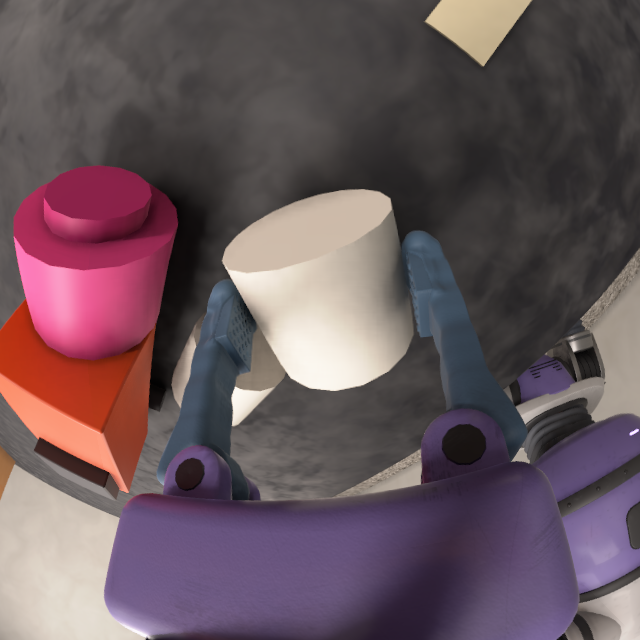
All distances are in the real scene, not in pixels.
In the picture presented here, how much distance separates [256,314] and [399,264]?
0.062 m

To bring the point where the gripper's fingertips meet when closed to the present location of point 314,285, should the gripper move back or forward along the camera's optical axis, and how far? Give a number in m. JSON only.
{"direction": "back", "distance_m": 0.037}

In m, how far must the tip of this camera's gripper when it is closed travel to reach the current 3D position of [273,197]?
0.067

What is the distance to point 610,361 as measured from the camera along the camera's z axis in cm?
107.8

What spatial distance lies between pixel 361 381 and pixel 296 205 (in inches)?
3.67

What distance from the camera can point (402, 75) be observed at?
115 millimetres

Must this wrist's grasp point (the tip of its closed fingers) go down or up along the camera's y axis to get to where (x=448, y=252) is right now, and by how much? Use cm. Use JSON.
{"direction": "up", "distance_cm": 2.8}

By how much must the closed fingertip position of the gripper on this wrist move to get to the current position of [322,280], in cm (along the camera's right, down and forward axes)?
(-0.1, 0.4, -3.8)

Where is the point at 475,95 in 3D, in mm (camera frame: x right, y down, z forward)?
(87, -126, 117)

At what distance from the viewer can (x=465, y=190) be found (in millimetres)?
155

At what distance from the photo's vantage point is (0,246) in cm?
16.1

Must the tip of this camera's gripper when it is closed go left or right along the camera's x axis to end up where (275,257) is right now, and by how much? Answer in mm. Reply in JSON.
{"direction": "left", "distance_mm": 17}

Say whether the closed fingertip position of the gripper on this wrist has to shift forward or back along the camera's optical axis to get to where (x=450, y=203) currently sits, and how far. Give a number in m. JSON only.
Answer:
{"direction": "forward", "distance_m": 0.026}

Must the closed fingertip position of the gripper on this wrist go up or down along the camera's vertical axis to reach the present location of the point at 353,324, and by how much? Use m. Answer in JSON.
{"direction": "down", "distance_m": 0.019}

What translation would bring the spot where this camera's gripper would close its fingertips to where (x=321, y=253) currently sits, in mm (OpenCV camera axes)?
(-1, -4, -42)

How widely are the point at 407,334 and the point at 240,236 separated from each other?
0.302ft

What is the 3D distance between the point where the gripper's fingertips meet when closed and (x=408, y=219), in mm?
77

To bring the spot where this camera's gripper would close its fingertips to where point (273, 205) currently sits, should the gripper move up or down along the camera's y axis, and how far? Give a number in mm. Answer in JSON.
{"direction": "up", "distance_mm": 50}

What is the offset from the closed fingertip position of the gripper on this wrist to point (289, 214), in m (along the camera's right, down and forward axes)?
(-0.016, -0.034, 0.002)

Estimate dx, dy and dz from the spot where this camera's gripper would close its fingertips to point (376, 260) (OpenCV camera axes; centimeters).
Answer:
(1.8, -0.4, -3.3)
